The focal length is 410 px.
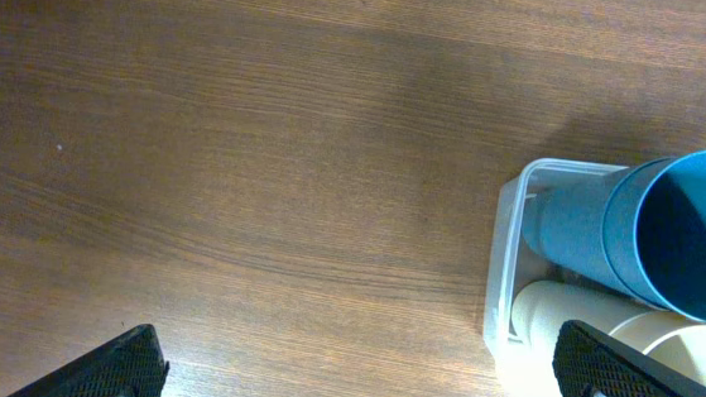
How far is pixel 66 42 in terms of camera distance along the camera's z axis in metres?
0.455

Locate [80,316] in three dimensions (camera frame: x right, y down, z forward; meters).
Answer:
(-0.288, 0.125, 0.436)

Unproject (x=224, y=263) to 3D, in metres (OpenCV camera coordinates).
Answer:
(-0.133, 0.067, 0.428)

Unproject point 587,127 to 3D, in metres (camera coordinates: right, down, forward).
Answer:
(0.239, -0.073, 0.409)

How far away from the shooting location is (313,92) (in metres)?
0.432

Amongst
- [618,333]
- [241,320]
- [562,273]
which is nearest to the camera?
[618,333]

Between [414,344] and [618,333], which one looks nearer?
[618,333]

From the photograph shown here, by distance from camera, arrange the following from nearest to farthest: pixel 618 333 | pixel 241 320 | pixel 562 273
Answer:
1. pixel 618 333
2. pixel 562 273
3. pixel 241 320

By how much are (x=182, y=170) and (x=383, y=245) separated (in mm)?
226

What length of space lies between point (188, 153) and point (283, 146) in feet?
0.334

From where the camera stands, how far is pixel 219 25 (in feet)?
1.456

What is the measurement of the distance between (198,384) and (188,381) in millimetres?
11

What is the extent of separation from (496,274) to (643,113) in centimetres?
22.4

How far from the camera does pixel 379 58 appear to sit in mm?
429

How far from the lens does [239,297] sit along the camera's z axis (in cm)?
42.5

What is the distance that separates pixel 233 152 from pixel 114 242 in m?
0.158

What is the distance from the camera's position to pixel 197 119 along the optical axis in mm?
439

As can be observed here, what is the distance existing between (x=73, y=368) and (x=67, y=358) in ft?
1.517

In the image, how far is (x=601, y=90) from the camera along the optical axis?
0.410 m

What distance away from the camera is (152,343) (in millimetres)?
93

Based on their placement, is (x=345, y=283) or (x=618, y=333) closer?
(x=618, y=333)

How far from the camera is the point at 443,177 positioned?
1.366 ft
